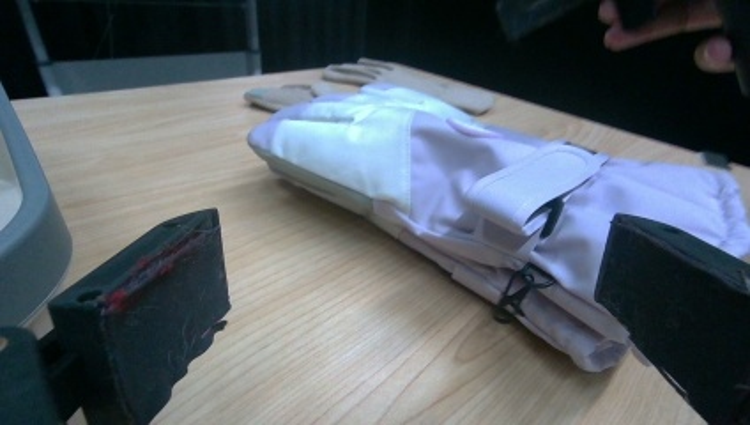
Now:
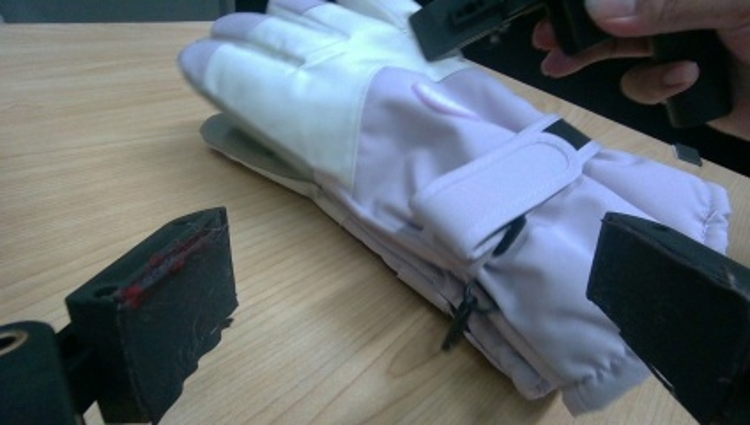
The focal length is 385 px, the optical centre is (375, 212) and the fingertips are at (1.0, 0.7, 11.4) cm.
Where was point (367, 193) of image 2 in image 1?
[422, 212]
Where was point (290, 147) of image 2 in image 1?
[351, 185]
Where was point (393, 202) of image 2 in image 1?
[446, 215]
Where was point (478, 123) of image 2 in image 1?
[506, 141]
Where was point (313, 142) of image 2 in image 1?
[371, 176]
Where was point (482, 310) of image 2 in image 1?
[539, 285]
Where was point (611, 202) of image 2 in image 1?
[632, 188]
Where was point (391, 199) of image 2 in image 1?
[444, 213]
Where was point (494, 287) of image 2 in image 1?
[547, 263]
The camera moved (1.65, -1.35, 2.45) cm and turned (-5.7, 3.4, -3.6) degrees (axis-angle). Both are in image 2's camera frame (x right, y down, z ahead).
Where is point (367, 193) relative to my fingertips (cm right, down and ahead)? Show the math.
Same point in image 1: (422, 212)
Lens distortion: small
With the camera's turn undone = (422, 212) rotated by (5.7, -3.4, 3.6) degrees = (400, 176)
Disparity in x = 400 - 367 = 33 px
Pixels from centre = 400 - 375 = 25 px
Depth = (focal length · move right - pixels from centre · move ahead) / disparity = (385 · 1.65 - 25 · 2.45) / 33 = (635.25 - 61.25) / 33 = 574 / 33 = 17.4 cm
Right of the camera = (x - centre x) · depth / focal length = (367 - 375) · 17.4 / 385 = -0.4 cm
Down from the camera = (y - centre y) · depth / focal length = (193 - 212) · 17.4 / 385 = -0.9 cm
Offset = (right, down, depth) - fingertips = (-0.4, -0.9, 17.4) - (1.0, 0.7, 11.4) = (-1.4, -1.6, 6.0) cm
If I closed now, would that point be between the fingertips? no
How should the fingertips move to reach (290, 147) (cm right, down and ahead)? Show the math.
Same point in image 1: (351, 185)
Lens distortion: small
With the camera's turn undone = (351, 185) rotated by (5.7, -3.4, 3.6) degrees = (331, 144)
Disparity in x = 331 - 290 = 41 px
Pixels from centre = 331 - 375 = -44 px
Depth = (focal length · move right - pixels from centre · move ahead) / disparity = (385 · 1.65 - (-44) · 2.45) / 41 = (635.25 - (-107.8)) / 41 = 743.05 / 41 = 18.1 cm
Right of the camera = (x - centre x) · depth / focal length = (290 - 375) · 18.1 / 385 = -4.0 cm
Down from the camera = (y - centre y) · depth / focal length = (147 - 212) · 18.1 / 385 = -3.1 cm
Offset = (right, down, depth) - fingertips = (-4.0, -3.1, 18.1) - (1.0, 0.7, 11.4) = (-5.0, -3.8, 6.7) cm
If I closed now, would that point be between the fingertips? no
